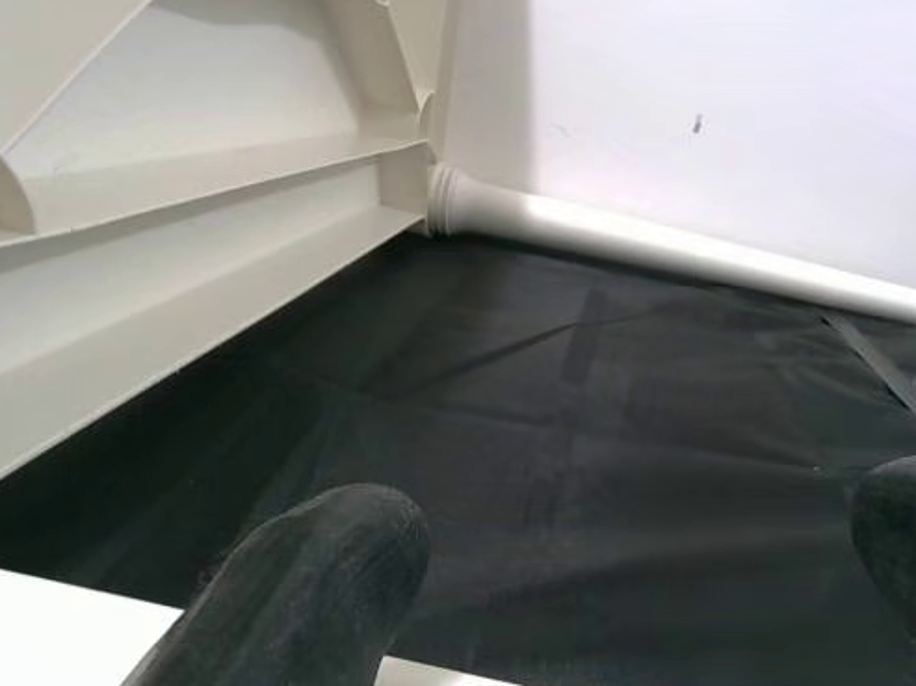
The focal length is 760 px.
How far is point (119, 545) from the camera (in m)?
0.174
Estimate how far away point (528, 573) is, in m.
0.198
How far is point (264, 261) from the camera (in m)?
0.353
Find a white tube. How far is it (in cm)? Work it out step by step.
Location: (467, 203)
Edge pixels: (432, 197), (912, 323)
Size in pixels = sqrt((912 - 432)^2 + (323 - 197)^2) = 496 px
True size: about 35.6 cm
Distance from the camera = focal length * true size / size in pixels = 760 * 35.6 / 496 = 54.5 cm
